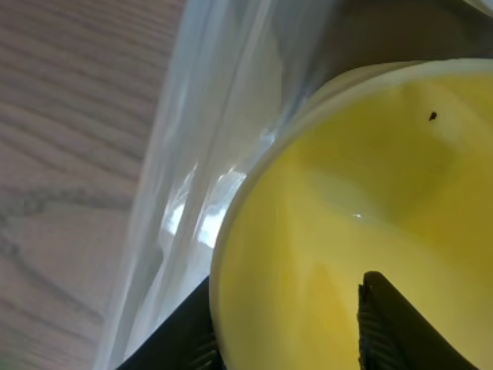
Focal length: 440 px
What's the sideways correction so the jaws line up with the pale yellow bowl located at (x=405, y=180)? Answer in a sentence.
Relative to the jaws, the side-to-side position of the pale yellow bowl located at (x=405, y=180) is 1.6 in right.
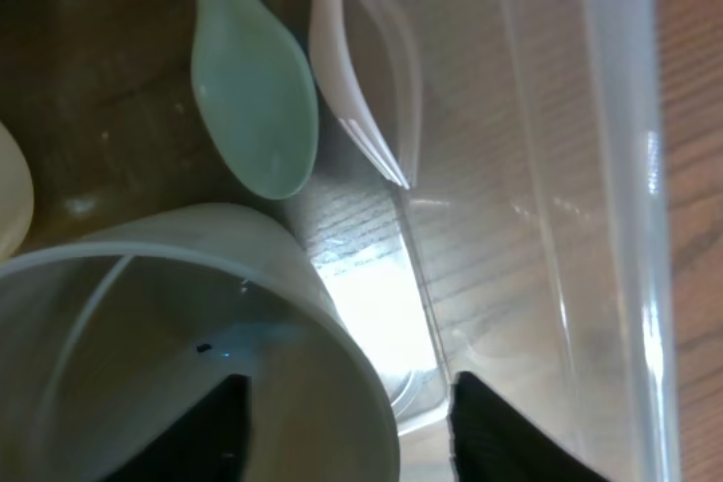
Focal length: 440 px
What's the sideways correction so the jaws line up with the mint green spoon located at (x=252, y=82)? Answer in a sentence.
Relative to the jaws, the side-to-side position of the mint green spoon located at (x=252, y=82) is 0.9 in left.
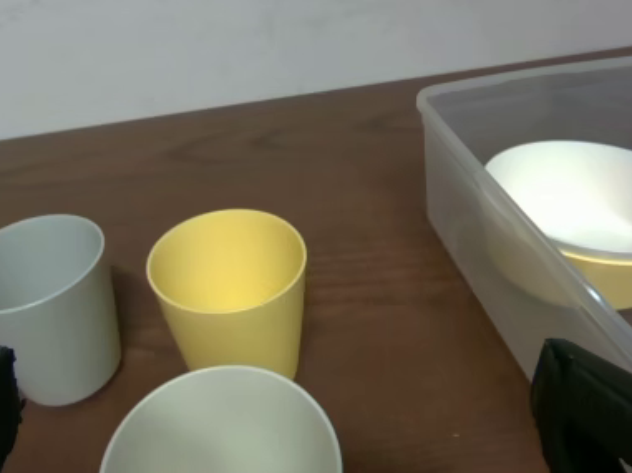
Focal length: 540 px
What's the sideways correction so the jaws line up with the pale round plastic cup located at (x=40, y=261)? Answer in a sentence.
Relative to the jaws, the side-to-side position of the pale round plastic cup located at (x=40, y=261) is 5.0 in left.
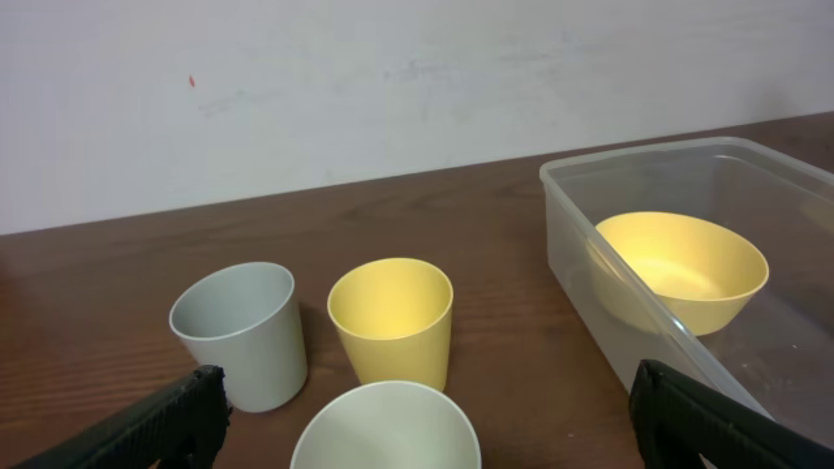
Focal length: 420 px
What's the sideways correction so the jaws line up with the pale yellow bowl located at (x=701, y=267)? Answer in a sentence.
Relative to the jaws, the side-to-side position of the pale yellow bowl located at (x=701, y=267) is 9.1 in right.
